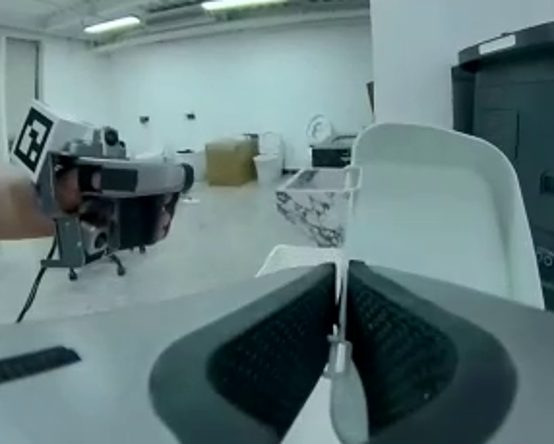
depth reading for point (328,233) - 4 ft
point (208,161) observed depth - 14 ft
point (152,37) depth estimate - 13 ft
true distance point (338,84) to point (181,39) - 9 ft
